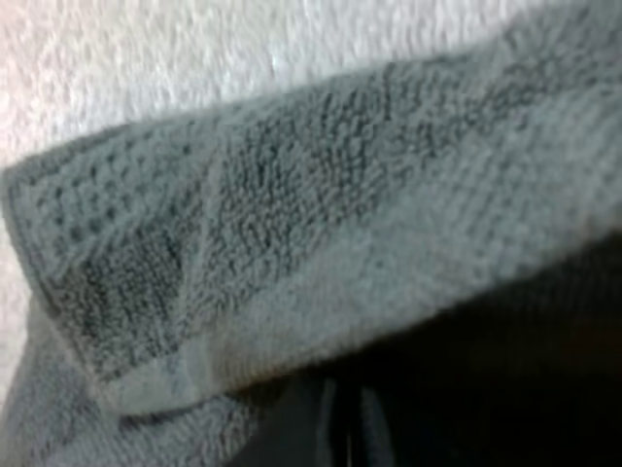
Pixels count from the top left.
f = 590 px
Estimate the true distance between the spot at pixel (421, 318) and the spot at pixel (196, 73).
Approx. 0.09m.
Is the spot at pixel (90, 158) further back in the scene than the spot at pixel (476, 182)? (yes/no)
Yes.
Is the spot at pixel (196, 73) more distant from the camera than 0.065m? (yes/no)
Yes.
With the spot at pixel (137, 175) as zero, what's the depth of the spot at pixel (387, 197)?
Approx. -0.05m.
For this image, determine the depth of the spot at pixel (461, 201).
Approx. 0.09m.
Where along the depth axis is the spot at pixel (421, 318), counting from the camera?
Approx. 0.10m.
